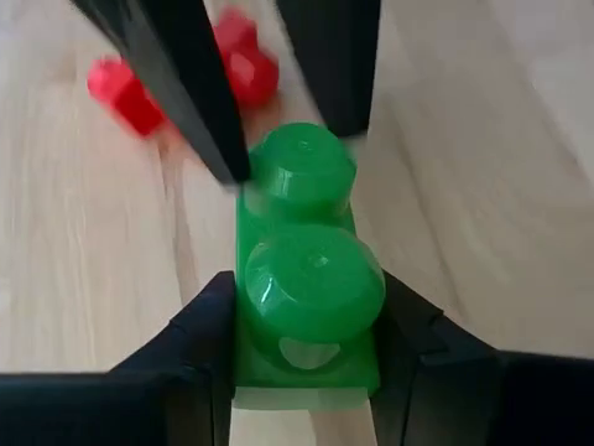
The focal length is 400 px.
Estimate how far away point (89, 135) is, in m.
0.238
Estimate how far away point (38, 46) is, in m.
0.272
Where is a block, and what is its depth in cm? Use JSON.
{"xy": [308, 271], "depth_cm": 7.2}
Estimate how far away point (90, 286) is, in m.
0.206
